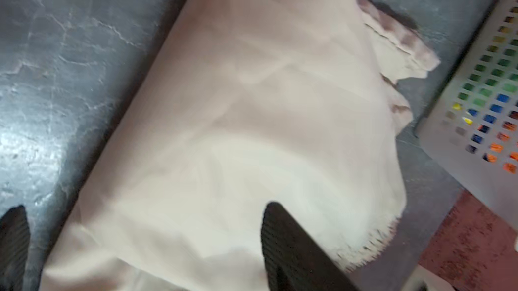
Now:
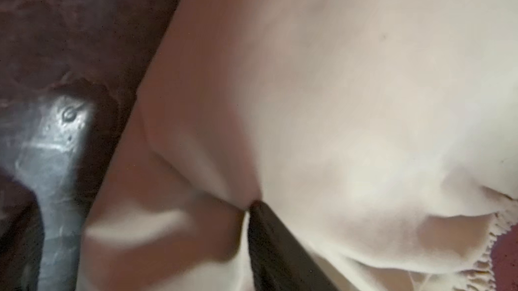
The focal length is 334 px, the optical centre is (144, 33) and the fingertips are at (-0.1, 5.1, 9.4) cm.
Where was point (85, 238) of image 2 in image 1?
[43, 273]
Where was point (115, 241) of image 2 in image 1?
[61, 273]
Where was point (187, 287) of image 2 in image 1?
out of view
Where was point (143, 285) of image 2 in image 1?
out of view
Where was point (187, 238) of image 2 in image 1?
[99, 273]
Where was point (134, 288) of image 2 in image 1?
out of view
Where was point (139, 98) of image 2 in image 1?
[80, 193]
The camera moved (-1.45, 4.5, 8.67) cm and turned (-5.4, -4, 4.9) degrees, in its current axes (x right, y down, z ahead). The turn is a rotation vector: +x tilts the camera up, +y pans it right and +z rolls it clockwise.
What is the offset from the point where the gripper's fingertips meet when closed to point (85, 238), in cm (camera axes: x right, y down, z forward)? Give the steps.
Same point in image 1: (43, 273)
Lens distortion: small
Without the rotation = (43, 273) rotated by (5.4, 4, -4.9) degrees = (91, 231)
Shift in y = 231 - 238 = -7 px, too small to triangulate
Depth by eye ≈ 9.4 cm
Right of the camera ≈ -1.7 cm
Down from the camera ≈ 5.4 cm
Offset = (right, down, depth) - fingertips = (-1.7, 5.4, 9.4) - (-0.1, 5.1, 9.4) = (-1.6, 0.3, 0.0) cm
Between the fingers? yes
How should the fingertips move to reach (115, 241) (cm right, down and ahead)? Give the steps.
Same point in image 1: (61, 273)
Lens distortion: small, but non-square pixels can throw off triangulation
Depth by eye ≈ 9.2 cm
Right of the camera ≈ -0.8 cm
Down from the camera ≈ 5.4 cm
Offset = (right, down, depth) - fingertips = (-0.8, 5.4, 9.2) - (-0.1, 5.1, 9.4) = (-0.7, 0.3, -0.2) cm
Between the fingers? yes
